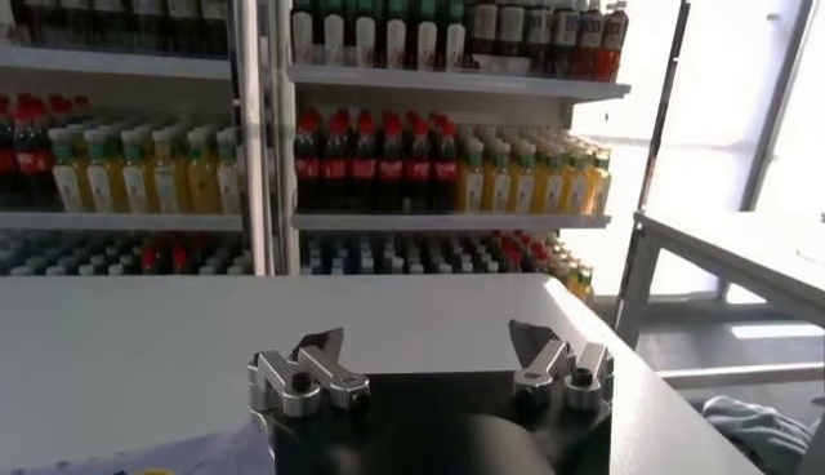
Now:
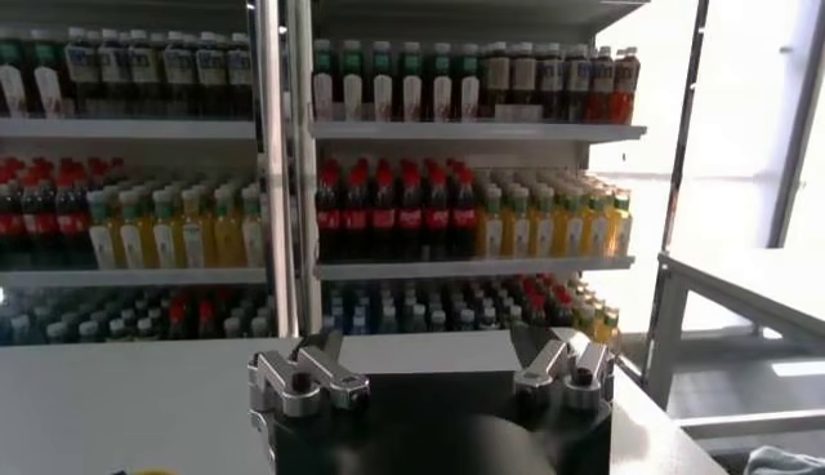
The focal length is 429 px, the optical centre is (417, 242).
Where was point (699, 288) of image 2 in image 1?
[672, 246]
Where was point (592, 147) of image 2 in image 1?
[576, 106]
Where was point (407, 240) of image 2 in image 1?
[388, 192]
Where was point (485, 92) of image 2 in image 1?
[471, 41]
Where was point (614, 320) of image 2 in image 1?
[588, 278]
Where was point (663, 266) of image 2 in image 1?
[637, 225]
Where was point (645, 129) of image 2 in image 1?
[629, 88]
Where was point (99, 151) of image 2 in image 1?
[60, 86]
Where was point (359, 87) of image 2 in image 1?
[340, 28]
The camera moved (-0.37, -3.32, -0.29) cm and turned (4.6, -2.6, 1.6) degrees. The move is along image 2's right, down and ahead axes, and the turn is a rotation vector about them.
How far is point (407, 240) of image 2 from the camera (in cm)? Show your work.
In image 1: (388, 192)
Lens distortion: small
Without the rotation = (388, 192) rotated by (-4.6, 2.6, -1.6) degrees = (407, 227)
Disparity in y = 227 - 240 = -13 px
Pixels from centre = 227 - 242 = -15 px
Depth = (focal length · move down - pixels from centre · move ahead) / disparity = (429 · (-3.32) - (-15) · (-0.29)) / (-13) = (-1424.28 - 4.35) / (-13) = -1428.63 / (-13) = 109.9 cm
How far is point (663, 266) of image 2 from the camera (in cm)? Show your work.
In image 1: (637, 225)
Lens distortion: small
Without the rotation = (637, 225) rotated by (-4.6, 2.6, -1.6) degrees = (662, 253)
Disparity in y = 253 - 266 = -13 px
Pixels from centre = 253 - 242 = 11 px
Depth = (focal length · move down - pixels from centre · move ahead) / disparity = (429 · (-3.32) - 11 · (-0.29)) / (-13) = (-1424.28 - (-3.19)) / (-13) = -1421.09 / (-13) = 109.3 cm
